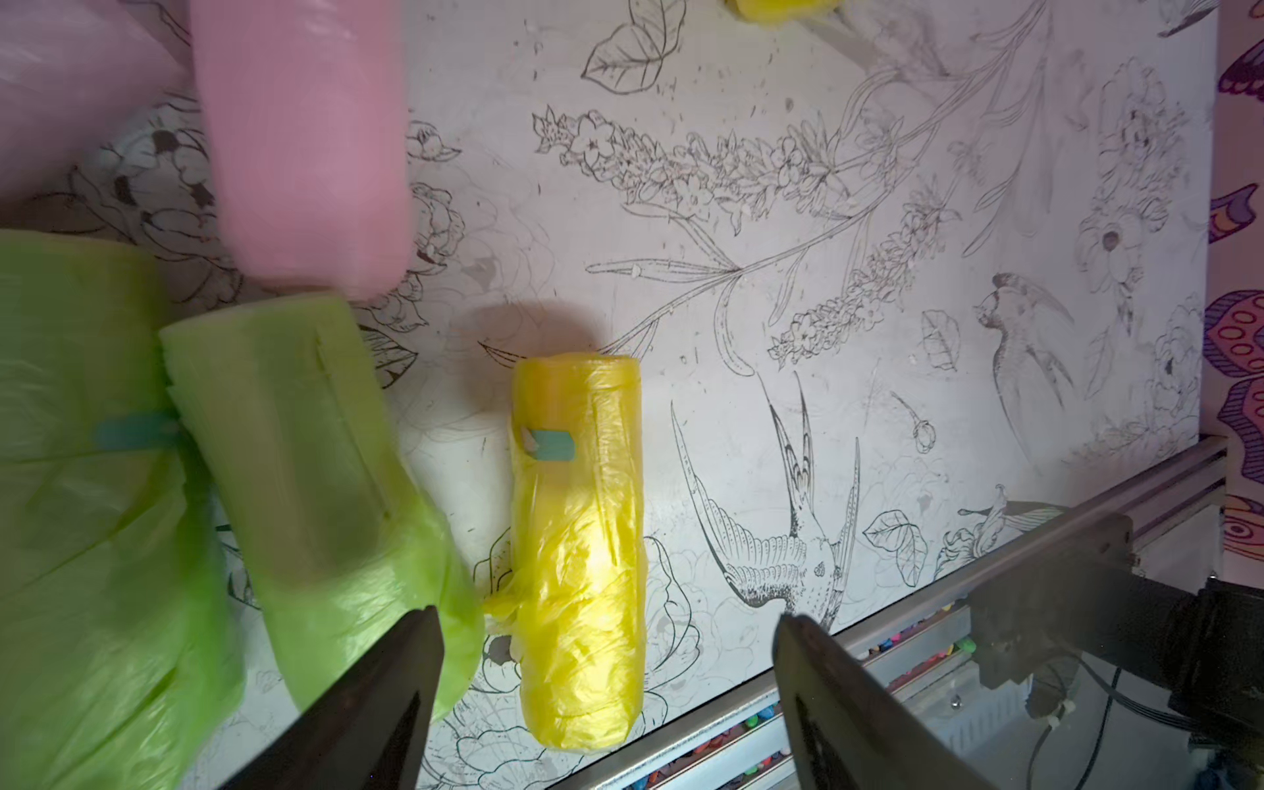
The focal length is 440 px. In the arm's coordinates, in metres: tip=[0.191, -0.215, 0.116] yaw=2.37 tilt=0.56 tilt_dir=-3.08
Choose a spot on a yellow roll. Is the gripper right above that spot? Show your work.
Yellow roll: pixel (568, 604)
Spot straight below the gripper: (536, 525)
Error right in the image ≈ 0.010 m
Error up in the image ≈ -0.028 m
Image right, in the arm's axes = (cos(yaw), sin(yaw)) = (cos(2.37), sin(2.37)) = (-0.717, 0.697)
Image up, in the arm's axes = (-sin(yaw), cos(yaw)) = (-0.697, -0.717)
Move = error right * image right + error up * image up = 0.010 * (-0.717, 0.697) + (-0.028) * (-0.697, -0.717) = (0.012, 0.027) m
New position = tip + move = (0.191, -0.215) + (0.012, 0.027) = (0.203, -0.188) m
Length of the move = sqrt(0.012^2 + 0.027^2) = 0.030 m
Lined up (within 0.02 m)? 0.030 >= 0.02, so no
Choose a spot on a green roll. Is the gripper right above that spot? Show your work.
Green roll: pixel (344, 538)
Spot straight below the gripper: (536, 525)
Error right in the image ≈ -0.059 m
Error up in the image ≈ 0.007 m (measured parallel to the ground, though from here the point appears below the landing spot)
Image right, in the arm's axes = (cos(yaw), sin(yaw)) = (cos(2.37), sin(2.37)) = (-0.717, 0.697)
Image up, in the arm's axes = (-sin(yaw), cos(yaw)) = (-0.697, -0.717)
Move = error right * image right + error up * image up = -0.059 * (-0.717, 0.697) + 0.007 * (-0.697, -0.717) = (0.037, -0.046) m
New position = tip + move = (0.191, -0.215) + (0.037, -0.046) = (0.228, -0.261) m
Length of the move = sqrt(0.037^2 + (-0.046)^2) = 0.059 m
Lined up (within 0.02 m)? 0.059 >= 0.02, so no
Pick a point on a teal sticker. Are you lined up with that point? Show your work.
Teal sticker: pixel (555, 446)
Spot straight below the gripper: (536, 525)
Error right in the image ≈ 0.006 m
Error up in the image ≈ 0.027 m
Image right, in the arm's axes = (cos(yaw), sin(yaw)) = (cos(2.37), sin(2.37)) = (-0.717, 0.697)
Image up, in the arm's axes = (-sin(yaw), cos(yaw)) = (-0.697, -0.717)
Move = error right * image right + error up * image up = 0.006 * (-0.717, 0.697) + 0.027 * (-0.697, -0.717) = (-0.023, -0.015) m
New position = tip + move = (0.191, -0.215) + (-0.023, -0.015) = (0.168, -0.230) m
Length of the move = sqrt((-0.023)^2 + (-0.015)^2) = 0.027 m
Lined up (within 0.02 m)? 0.027 >= 0.02, so no
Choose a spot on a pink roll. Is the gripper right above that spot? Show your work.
Pink roll: pixel (296, 64)
Spot straight below the gripper: (536, 525)
Error right in the image ≈ -0.066 m
Error up in the image ≈ 0.132 m
Image right, in the arm's axes = (cos(yaw), sin(yaw)) = (cos(2.37), sin(2.37)) = (-0.717, 0.697)
Image up, in the arm's axes = (-sin(yaw), cos(yaw)) = (-0.697, -0.717)
Move = error right * image right + error up * image up = -0.066 * (-0.717, 0.697) + 0.132 * (-0.697, -0.717) = (-0.045, -0.141) m
New position = tip + move = (0.191, -0.215) + (-0.045, -0.141) = (0.146, -0.356) m
Length of the move = sqrt((-0.045)^2 + (-0.141)^2) = 0.148 m
Lined up (within 0.02 m)? 0.148 >= 0.02, so no
